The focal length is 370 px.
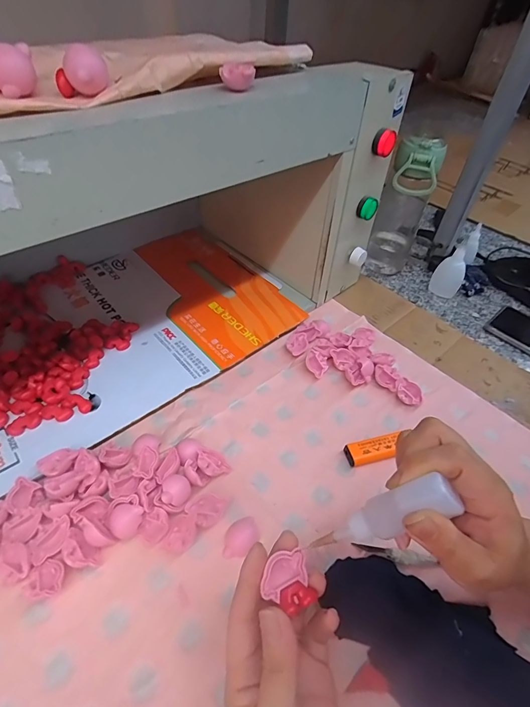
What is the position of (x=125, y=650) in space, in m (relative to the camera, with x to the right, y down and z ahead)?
(-0.103, 0.219, 0.272)

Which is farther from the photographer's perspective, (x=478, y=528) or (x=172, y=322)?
(x=172, y=322)

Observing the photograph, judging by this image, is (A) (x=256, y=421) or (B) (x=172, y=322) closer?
(A) (x=256, y=421)

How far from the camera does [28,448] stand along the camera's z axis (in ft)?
1.18

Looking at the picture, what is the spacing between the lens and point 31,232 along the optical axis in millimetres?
233

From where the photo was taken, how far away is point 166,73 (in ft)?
0.93

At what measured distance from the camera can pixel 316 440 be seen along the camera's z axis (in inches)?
15.94

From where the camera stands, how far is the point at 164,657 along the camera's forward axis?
0.27 metres

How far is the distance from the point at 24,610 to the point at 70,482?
95mm

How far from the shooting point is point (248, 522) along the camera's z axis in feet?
1.09

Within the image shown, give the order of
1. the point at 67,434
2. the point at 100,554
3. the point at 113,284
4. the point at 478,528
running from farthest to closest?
the point at 113,284, the point at 67,434, the point at 100,554, the point at 478,528

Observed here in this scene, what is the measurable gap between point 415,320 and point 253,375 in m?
0.26

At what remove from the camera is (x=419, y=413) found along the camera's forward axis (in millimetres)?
434

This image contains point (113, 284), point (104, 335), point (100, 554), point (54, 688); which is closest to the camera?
point (54, 688)

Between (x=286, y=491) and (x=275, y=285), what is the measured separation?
30.9 centimetres

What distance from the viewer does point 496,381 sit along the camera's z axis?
0.47 m

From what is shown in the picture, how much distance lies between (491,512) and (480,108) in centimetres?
145.1

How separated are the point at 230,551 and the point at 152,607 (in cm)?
7.1

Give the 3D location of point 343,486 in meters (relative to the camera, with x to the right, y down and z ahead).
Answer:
(0.079, 0.135, 0.372)

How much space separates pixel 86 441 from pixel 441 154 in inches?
21.75

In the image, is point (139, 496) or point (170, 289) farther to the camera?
point (170, 289)

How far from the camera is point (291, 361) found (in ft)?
1.56

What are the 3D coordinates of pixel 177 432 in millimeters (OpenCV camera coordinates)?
(-94, 84, 396)
